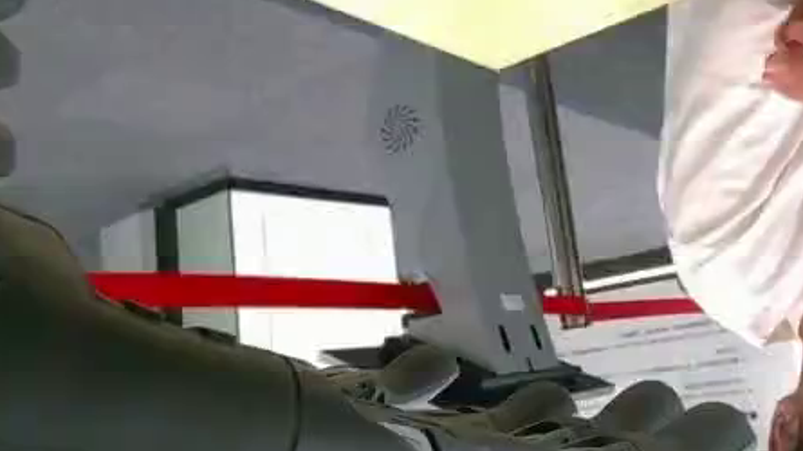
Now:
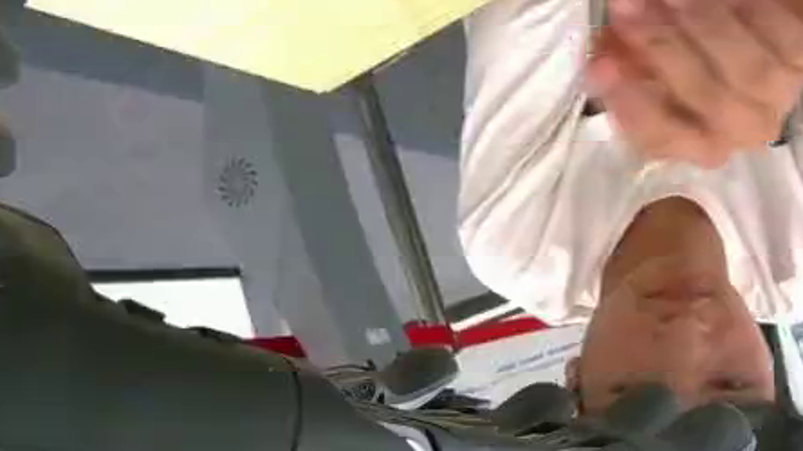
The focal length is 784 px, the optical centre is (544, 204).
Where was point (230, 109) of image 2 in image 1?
[401, 53]
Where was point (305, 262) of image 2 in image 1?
[453, 217]
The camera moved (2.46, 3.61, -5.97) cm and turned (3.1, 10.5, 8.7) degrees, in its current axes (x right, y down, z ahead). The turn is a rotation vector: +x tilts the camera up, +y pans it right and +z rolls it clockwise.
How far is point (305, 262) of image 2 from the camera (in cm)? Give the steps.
Match in image 1: (453, 217)
Lens distortion: small
Corrected for the turn = (453, 217) rotated by (-3.1, -10.5, -8.7) degrees = (309, 286)
Shift in y = 286 - 262 = 24 px
Pixels from centre = 286 - 204 = 82 px
Depth = (focal length * move down - pixels from centre * move ahead) / shift = (784 * 3.61 - 82 * (-5.97)) / 24 = (2830.24 - (-489.54)) / 24 = 3319.78 / 24 = 138.3 cm
